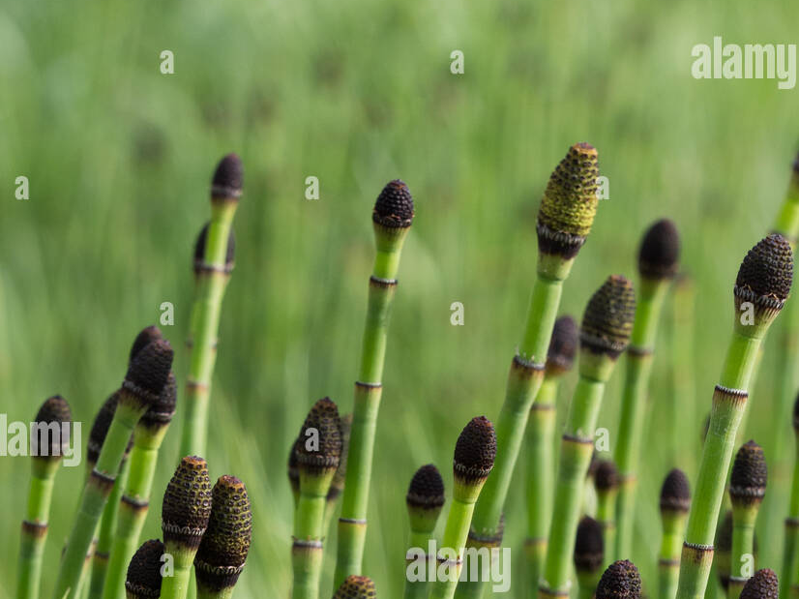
- How wide is the dark spore cone near [224, 536] where the fingers would close on it? (in inches) Return JSON.
- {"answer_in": 0.4}
- What's the range from the camera to the dark spore cone near [224, 536]? (in inches) Return JSON.
- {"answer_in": 17.1}
- What's the real length of the dark spore cone near [224, 536], longest dimension? (in inches) Return JSON.
- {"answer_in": 1.0}
